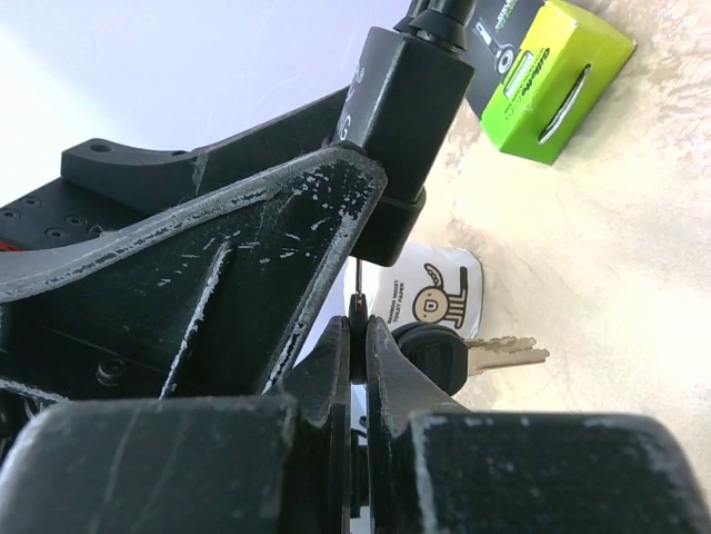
Question: What is the distance between the camera and point (246, 215)?
a: 14.6 cm
b: 8.9 cm
Answer: b

Question: What is the distance between the camera and point (593, 218)?
a: 15.7 cm
b: 59.0 cm
c: 30.4 cm
d: 114.4 cm
Answer: c

Question: What is the distance between the camera and point (92, 105)?
a: 262.5 cm
b: 120.4 cm
c: 572.3 cm
d: 55.2 cm
Answer: d

